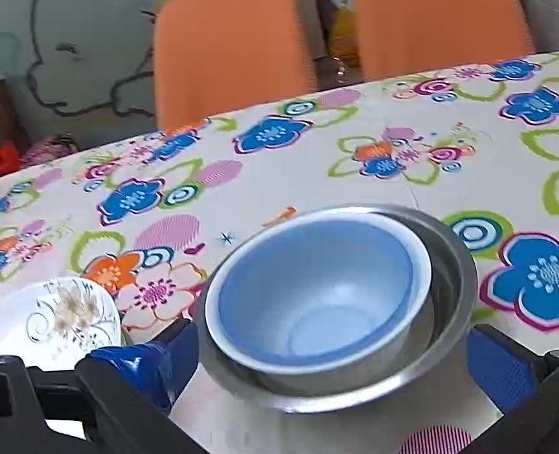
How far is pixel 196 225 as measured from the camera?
415 mm

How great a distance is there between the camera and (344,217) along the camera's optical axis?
27.8 cm

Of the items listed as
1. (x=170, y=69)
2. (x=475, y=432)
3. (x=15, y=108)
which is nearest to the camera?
(x=475, y=432)

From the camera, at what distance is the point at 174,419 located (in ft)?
0.825

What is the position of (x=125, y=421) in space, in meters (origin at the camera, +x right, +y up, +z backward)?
(-0.025, -0.030, -0.069)

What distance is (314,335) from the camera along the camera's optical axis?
0.273 metres

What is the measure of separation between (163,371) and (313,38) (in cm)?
122.6

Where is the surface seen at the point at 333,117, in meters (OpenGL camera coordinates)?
(0.059, 0.121, -0.524)

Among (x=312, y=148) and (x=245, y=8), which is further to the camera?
(x=245, y=8)

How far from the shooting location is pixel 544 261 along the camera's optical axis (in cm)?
26.5

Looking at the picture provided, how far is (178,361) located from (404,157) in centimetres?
33.6

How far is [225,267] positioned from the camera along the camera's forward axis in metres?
0.272

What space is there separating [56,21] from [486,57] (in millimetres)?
1425

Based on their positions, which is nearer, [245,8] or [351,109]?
[351,109]

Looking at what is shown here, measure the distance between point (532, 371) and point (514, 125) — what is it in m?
0.379

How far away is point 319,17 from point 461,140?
98.7cm

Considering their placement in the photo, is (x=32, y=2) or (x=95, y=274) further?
(x=32, y=2)

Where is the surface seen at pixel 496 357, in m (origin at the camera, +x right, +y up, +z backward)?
(0.053, -0.033, -0.108)

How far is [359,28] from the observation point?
94.1cm

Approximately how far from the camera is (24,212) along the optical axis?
22.17 inches

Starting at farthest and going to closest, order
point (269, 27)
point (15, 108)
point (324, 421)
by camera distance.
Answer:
point (15, 108) → point (269, 27) → point (324, 421)

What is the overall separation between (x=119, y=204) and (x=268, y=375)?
13.60 inches

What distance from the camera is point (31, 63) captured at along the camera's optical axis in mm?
1583
